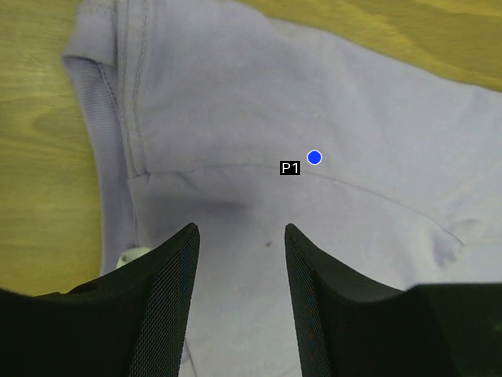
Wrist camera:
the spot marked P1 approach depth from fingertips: 4.7 cm
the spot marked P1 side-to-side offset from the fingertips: 4.1 cm to the right
